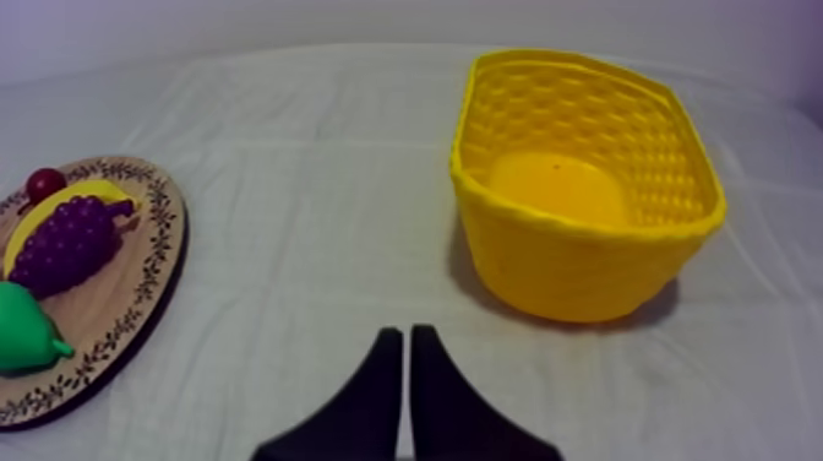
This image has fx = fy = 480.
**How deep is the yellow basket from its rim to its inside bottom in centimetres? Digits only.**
10.3

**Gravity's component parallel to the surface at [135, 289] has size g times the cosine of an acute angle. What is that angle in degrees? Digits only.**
81

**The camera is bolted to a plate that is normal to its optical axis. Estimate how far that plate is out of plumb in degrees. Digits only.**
46

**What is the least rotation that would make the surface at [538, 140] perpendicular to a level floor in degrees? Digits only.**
18

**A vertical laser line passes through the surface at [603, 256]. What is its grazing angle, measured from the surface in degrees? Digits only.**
6

